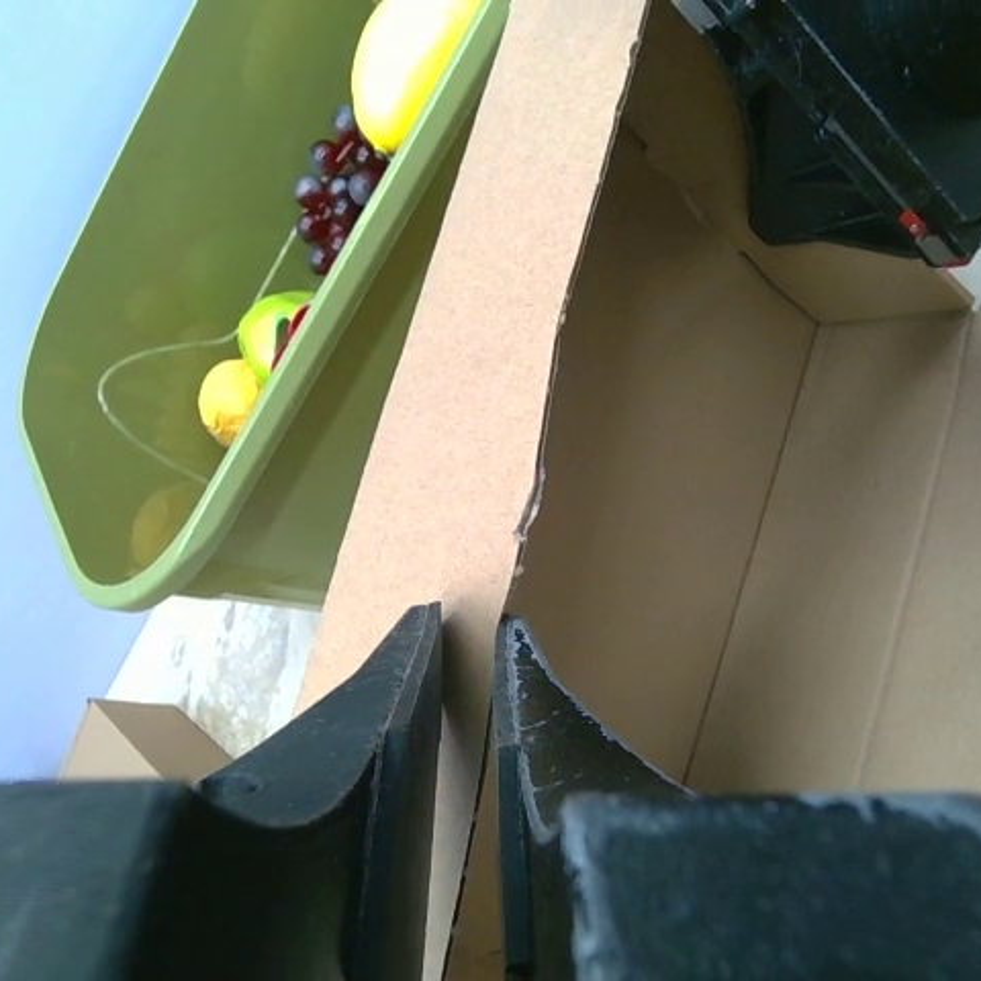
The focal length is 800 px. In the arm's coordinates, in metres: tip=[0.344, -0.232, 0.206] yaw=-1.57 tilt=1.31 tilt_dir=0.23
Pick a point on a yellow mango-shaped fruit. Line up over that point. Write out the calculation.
Yellow mango-shaped fruit: at (411, 35)
Going straight down, the gripper lands at: (820, 714)
Offset right in the image ≈ -0.107 m
Offset up in the image ≈ 0.309 m
Image right, in the arm's axes = (cos(yaw), sin(yaw)) = (cos(-1.57), sin(-1.57)) = (0.001, -1.000)
Image up, in the arm's axes = (-sin(yaw), cos(yaw)) = (1.000, 0.001)
Move = offset right * image right + offset up * image up = -0.107 * (0.001, -1.000) + 0.309 * (1.000, 0.001) = (0.309, 0.107) m
Goal = tip + move = (0.344, -0.232) + (0.309, 0.107) = (0.653, -0.125) m
Length of the move = sqrt(0.309^2 + 0.107^2) = 0.327 m
Lined up to begin with (within 0.02 m)? 0.327 >= 0.02, so no
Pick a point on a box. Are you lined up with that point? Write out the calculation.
Box: at (125, 740)
Going straight down, the gripper lands at: (820, 714)
Offset right in the image ≈ -0.399 m
Offset up in the image ≈ 0.009 m, ignoring height (the point only appears below the landing spot because of the viewpoint)
Image right, in the arm's axes = (cos(yaw), sin(yaw)) = (cos(-1.57), sin(-1.57)) = (0.001, -1.000)
Image up, in the arm's axes = (-sin(yaw), cos(yaw)) = (1.000, 0.001)
Move = offset right * image right + offset up * image up = -0.399 * (0.001, -1.000) + 0.009 * (1.000, 0.001) = (0.009, 0.399) m
Goal = tip + move = (0.344, -0.232) + (0.009, 0.399) = (0.353, 0.167) m
Length of the move = sqrt(0.009^2 + 0.399^2) = 0.399 m
Lined up (within 0.02 m)? 0.399 >= 0.02, so no
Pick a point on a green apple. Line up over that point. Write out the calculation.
Green apple: at (252, 336)
Going straight down, the gripper lands at: (820, 714)
Offset right in the image ≈ -0.252 m
Offset up in the image ≈ 0.215 m
Image right, in the arm's axes = (cos(yaw), sin(yaw)) = (cos(-1.57), sin(-1.57)) = (0.001, -1.000)
Image up, in the arm's axes = (-sin(yaw), cos(yaw)) = (1.000, 0.001)
Move = offset right * image right + offset up * image up = -0.252 * (0.001, -1.000) + 0.215 * (1.000, 0.001) = (0.215, 0.252) m
Goal = tip + move = (0.344, -0.232) + (0.215, 0.252) = (0.559, 0.020) m
Length of the move = sqrt(0.215^2 + 0.252^2) = 0.331 m
Lined up to begin with (within 0.02 m)? 0.331 >= 0.02, so no
